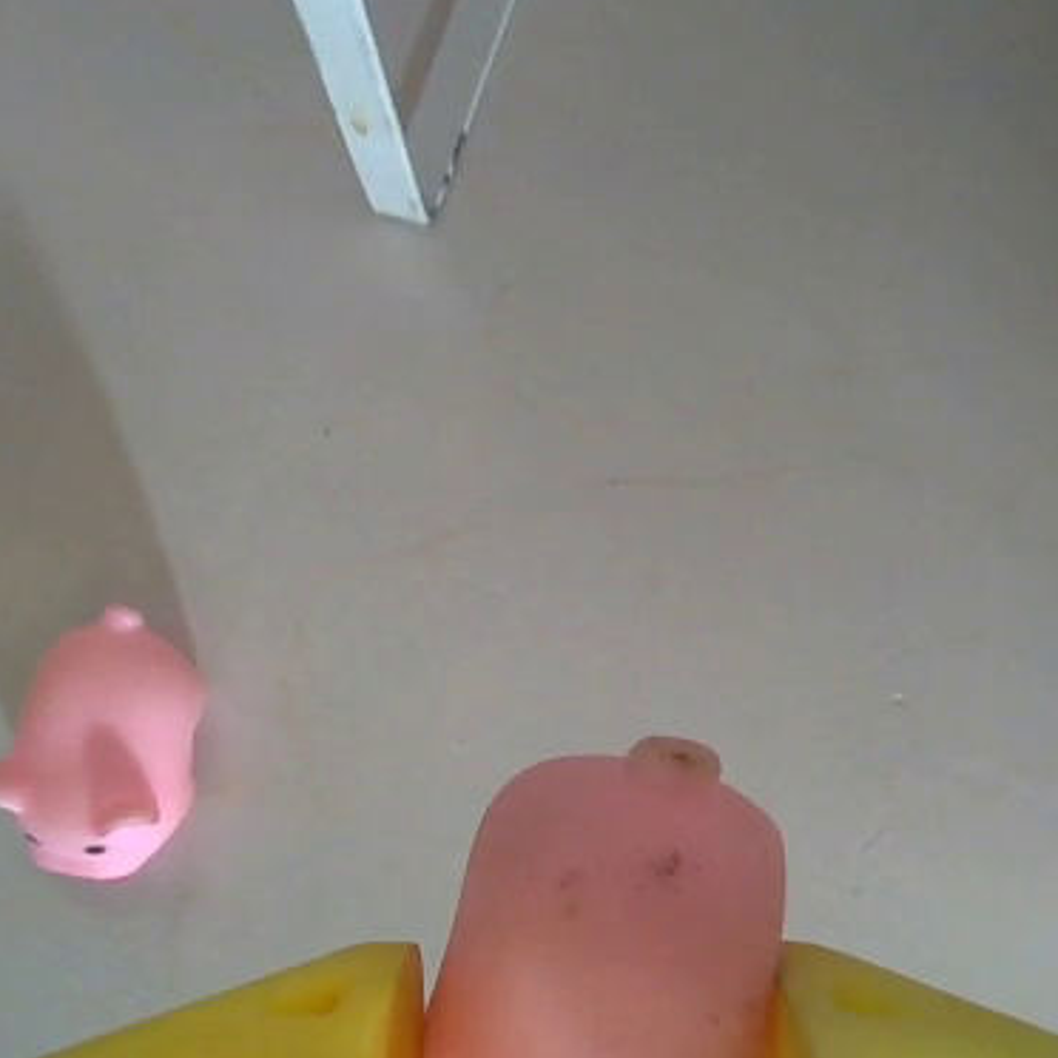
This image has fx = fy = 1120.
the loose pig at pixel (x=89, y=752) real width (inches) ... 1.6
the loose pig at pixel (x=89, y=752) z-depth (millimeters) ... 189
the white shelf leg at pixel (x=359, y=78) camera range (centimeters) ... 17.8
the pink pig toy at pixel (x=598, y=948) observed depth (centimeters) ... 8.4
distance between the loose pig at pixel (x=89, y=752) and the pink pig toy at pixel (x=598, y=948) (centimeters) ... 13.5
